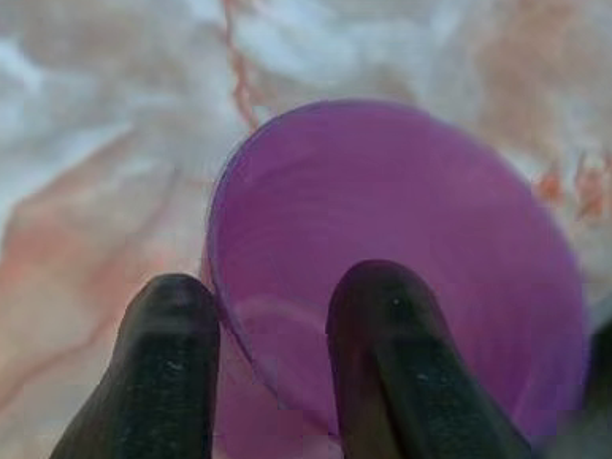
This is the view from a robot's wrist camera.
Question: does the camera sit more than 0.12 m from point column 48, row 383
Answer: Yes.

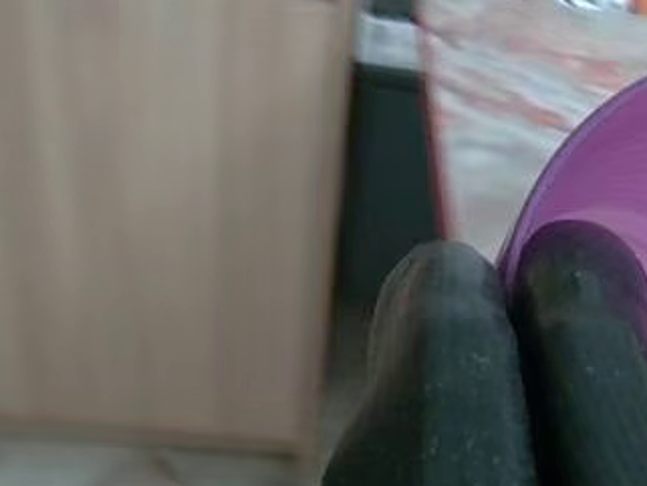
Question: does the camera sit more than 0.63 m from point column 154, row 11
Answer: Yes.

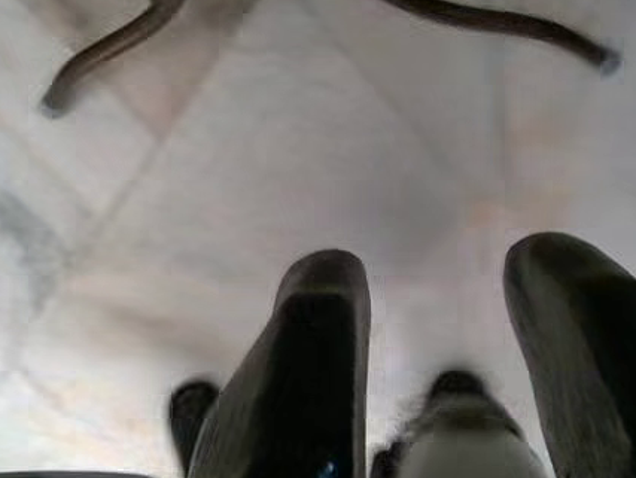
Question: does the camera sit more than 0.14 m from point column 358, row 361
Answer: No.

